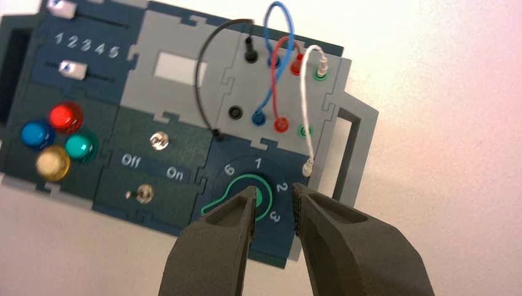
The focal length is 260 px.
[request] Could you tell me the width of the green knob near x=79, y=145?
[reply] about 2.5 cm
